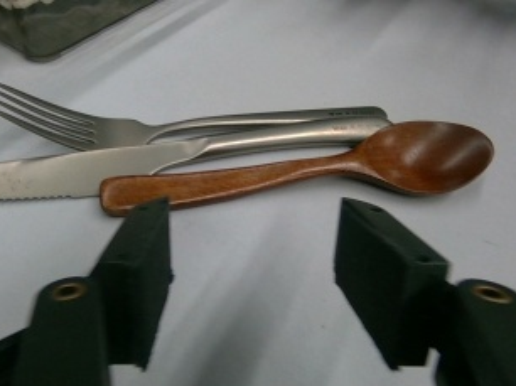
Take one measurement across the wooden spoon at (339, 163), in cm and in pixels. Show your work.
Physical size: about 17.8 cm
Edges: (106, 179), (493, 153)
Size in the image = sqrt((493 - 106)^2 + (179 - 153)^2) = 388 px
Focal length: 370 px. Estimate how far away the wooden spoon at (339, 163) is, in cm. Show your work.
Distance from the camera = focal length * physical size / size in the image = 370 * 17.8 / 388 = 17.0 cm
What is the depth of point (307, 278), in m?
0.142
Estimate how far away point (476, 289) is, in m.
0.066
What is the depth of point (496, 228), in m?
0.172
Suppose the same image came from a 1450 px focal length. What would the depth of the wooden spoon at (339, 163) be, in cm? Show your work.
Distance from the camera = focal length * physical size / size in the image = 1450 * 17.8 / 388 = 66.5 cm
